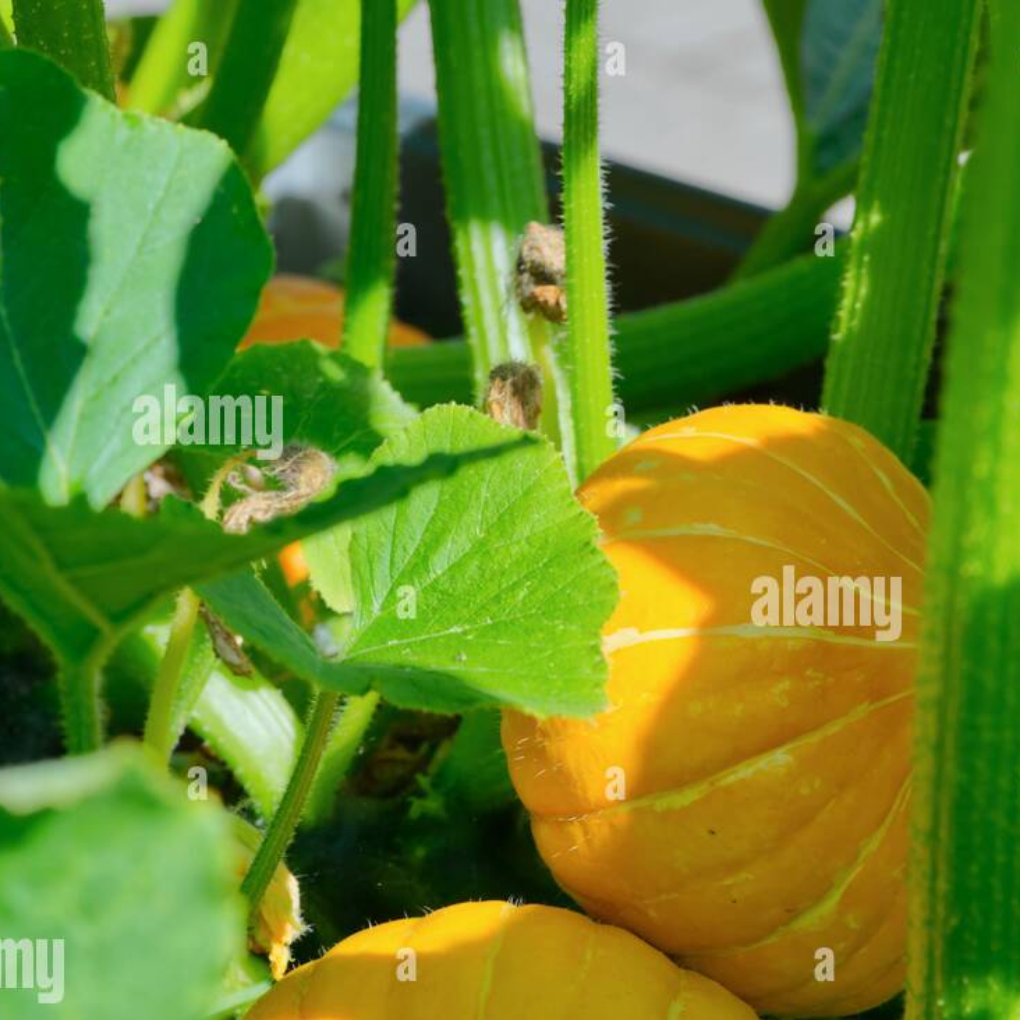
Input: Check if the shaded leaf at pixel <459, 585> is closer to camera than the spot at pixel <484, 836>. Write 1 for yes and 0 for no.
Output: 1
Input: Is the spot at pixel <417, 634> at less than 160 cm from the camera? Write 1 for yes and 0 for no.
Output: 1
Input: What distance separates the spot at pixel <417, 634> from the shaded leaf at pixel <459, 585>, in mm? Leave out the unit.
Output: 22
